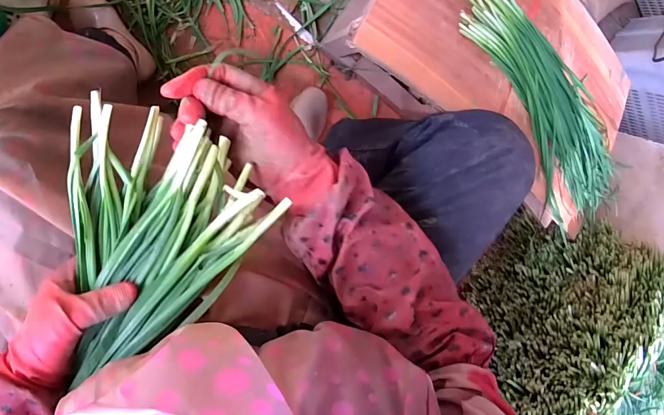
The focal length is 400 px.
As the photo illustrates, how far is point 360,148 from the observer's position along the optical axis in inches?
21.12

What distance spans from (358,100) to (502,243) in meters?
0.51

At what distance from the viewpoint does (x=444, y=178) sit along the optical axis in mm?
419

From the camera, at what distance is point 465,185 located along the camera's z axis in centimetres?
41.2

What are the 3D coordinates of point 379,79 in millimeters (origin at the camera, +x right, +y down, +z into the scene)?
(104, -249, 751)

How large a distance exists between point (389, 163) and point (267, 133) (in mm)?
232

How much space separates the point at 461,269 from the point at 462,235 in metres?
0.04

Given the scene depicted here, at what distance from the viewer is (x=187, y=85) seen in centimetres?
28.0

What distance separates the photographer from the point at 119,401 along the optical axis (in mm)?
151

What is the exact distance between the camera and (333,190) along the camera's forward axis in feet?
1.02

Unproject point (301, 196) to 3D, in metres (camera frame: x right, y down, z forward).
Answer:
(-0.024, -0.009, 0.320)

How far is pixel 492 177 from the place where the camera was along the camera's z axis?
0.40m

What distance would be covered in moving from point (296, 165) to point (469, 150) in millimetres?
214

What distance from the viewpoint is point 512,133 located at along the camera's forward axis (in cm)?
41.2

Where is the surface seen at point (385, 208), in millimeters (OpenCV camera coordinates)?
(49, 0, 359)

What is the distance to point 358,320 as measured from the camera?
343mm
